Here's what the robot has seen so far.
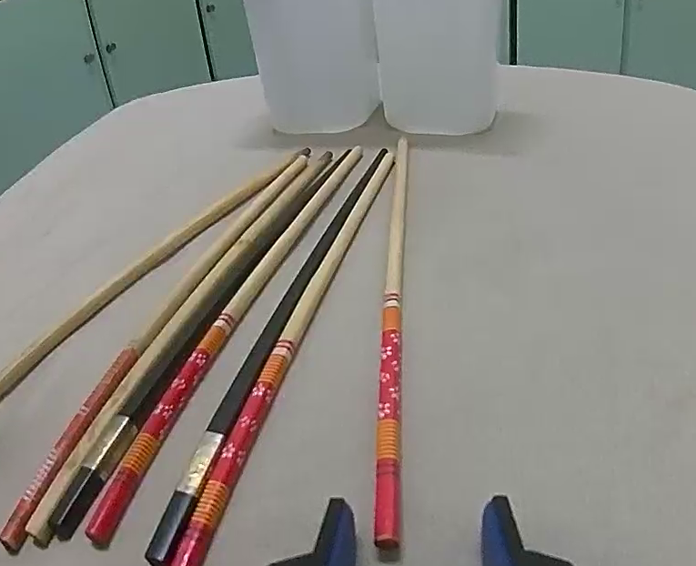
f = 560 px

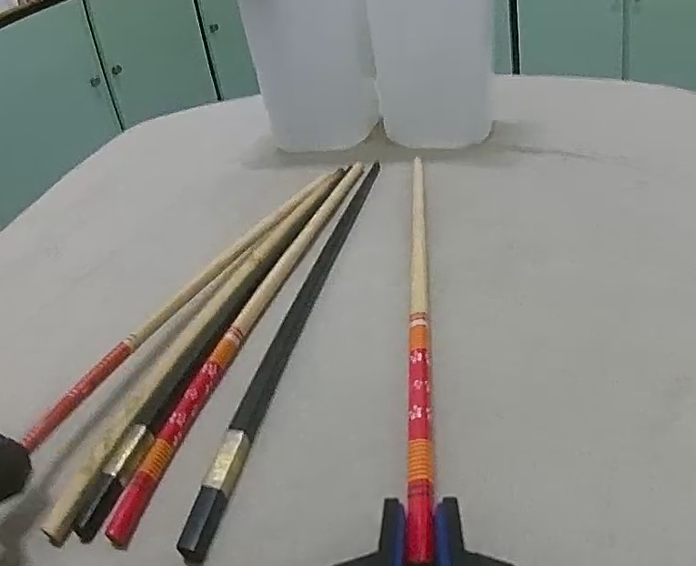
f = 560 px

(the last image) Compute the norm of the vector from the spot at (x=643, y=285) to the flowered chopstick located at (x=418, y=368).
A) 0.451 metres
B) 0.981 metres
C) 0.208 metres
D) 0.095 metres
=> D
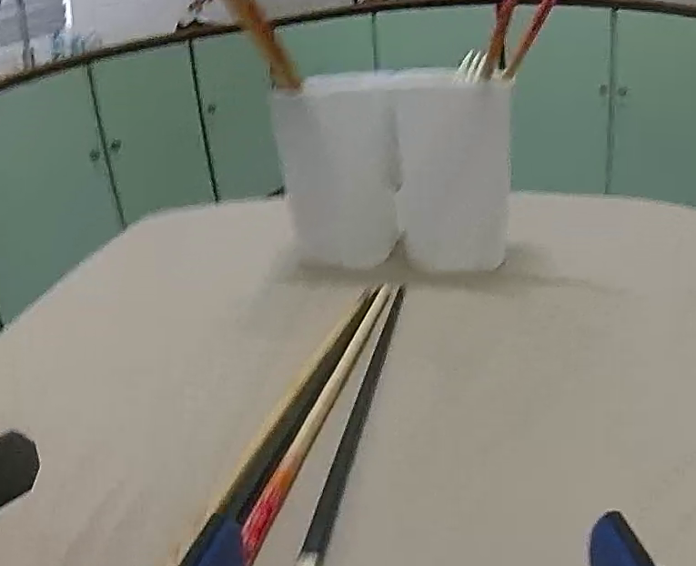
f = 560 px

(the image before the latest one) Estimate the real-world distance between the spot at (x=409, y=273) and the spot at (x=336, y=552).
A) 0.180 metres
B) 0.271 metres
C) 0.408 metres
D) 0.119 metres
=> D
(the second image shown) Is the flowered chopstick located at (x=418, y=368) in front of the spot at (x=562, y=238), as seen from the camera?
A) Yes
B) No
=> A
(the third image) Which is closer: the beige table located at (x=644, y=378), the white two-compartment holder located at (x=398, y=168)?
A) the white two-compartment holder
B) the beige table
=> B
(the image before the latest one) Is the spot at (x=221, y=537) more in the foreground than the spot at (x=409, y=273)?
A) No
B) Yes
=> B
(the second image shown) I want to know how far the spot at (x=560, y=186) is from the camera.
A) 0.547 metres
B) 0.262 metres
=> B
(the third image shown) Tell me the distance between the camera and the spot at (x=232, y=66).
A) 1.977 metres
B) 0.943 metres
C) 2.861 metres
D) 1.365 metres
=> A
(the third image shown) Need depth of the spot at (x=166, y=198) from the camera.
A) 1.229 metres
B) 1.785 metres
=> B
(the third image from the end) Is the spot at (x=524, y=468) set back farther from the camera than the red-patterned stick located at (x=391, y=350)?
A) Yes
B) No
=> B
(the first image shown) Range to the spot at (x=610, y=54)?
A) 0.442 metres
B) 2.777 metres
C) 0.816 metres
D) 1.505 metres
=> D
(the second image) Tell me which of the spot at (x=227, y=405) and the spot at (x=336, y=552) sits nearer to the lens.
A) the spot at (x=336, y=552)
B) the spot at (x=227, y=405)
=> A
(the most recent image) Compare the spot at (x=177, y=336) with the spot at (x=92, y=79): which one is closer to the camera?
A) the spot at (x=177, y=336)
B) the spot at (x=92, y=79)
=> A
